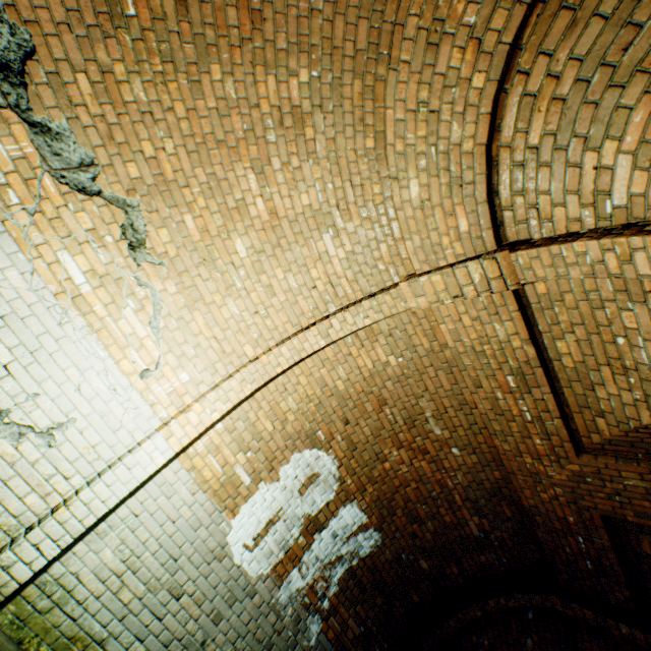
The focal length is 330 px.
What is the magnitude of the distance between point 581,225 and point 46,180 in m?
4.06

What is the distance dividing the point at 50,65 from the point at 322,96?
207 centimetres

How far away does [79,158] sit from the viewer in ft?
8.85

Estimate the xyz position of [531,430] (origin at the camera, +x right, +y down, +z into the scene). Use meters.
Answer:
(2.23, 1.14, 3.52)

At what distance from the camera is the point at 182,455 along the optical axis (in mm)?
3402

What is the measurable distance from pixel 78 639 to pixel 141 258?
10.8 ft

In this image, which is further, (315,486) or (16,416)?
(315,486)

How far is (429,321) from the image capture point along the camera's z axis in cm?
369

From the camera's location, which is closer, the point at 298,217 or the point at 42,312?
the point at 42,312

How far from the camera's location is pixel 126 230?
305cm

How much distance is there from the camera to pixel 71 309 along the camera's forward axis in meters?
2.85

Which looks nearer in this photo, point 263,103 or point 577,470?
point 263,103

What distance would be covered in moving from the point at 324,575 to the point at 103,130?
5455mm

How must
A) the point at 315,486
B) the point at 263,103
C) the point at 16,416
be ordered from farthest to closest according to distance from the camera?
1. the point at 315,486
2. the point at 263,103
3. the point at 16,416

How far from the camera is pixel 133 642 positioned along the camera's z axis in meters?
2.93

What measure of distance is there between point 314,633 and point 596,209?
5361 mm

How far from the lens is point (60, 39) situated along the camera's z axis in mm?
2354

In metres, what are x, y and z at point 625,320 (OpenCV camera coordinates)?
(2.19, -0.03, 2.38)

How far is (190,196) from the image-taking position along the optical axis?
10.7 ft

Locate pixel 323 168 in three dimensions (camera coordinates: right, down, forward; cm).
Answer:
(-2, -158, 327)

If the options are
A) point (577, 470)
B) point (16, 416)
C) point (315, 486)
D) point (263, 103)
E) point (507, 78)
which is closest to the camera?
point (507, 78)

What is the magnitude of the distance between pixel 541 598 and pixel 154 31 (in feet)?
26.2

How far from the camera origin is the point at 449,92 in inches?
94.9
